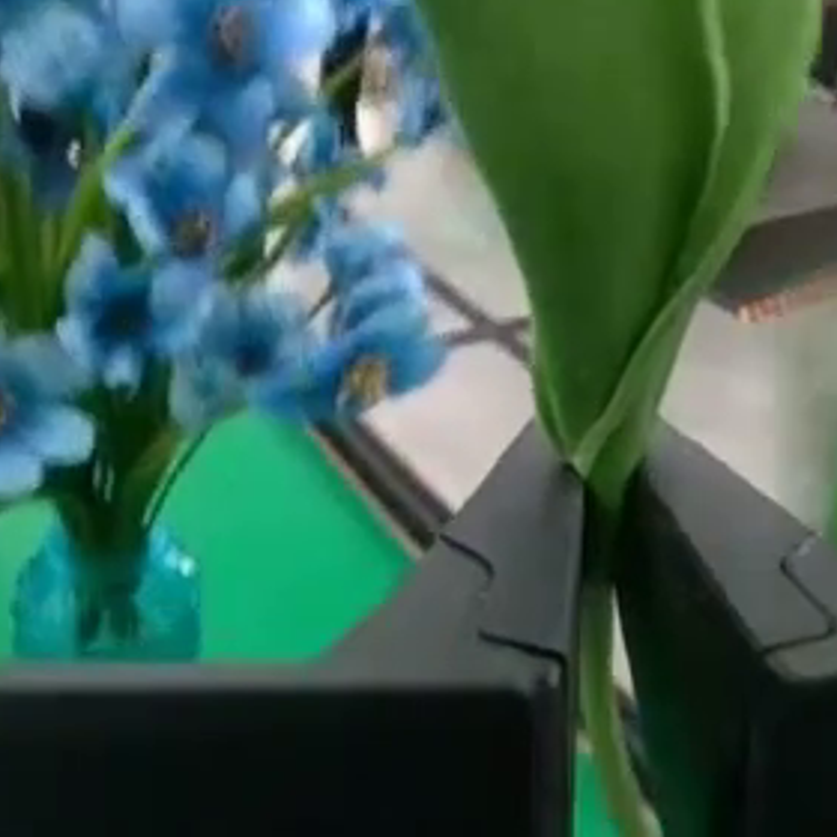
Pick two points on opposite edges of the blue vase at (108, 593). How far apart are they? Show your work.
Physical span ≈ 5.3 cm
Endpoints: (16, 593), (198, 593)
Span in the image = 198 − 16 = 182 px
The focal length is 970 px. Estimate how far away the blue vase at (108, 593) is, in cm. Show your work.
Distance from the camera = focal length × physical span ÷ span in the image = 970 × 5.3 ÷ 182 = 28.2 cm
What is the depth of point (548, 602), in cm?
6.5
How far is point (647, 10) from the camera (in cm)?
8.5
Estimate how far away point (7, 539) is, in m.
0.46
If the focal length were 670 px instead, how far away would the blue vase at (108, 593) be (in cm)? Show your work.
Distance from the camera = focal length × physical span ÷ span in the image = 670 × 5.3 ÷ 182 = 19.5 cm
